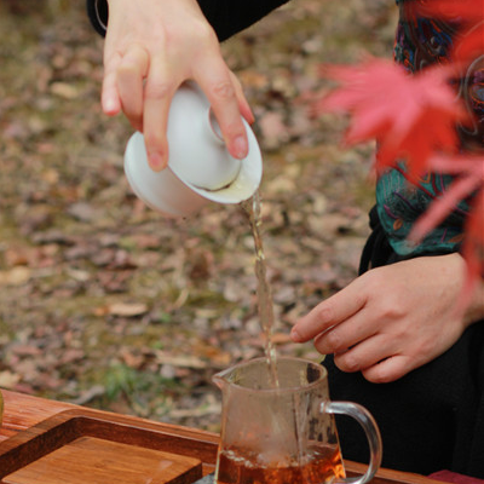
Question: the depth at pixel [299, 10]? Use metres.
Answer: 3.28

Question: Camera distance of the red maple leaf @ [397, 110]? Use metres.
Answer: 0.80

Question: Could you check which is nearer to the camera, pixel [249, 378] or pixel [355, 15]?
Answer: pixel [249, 378]

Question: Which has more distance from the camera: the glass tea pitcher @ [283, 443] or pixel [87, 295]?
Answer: pixel [87, 295]

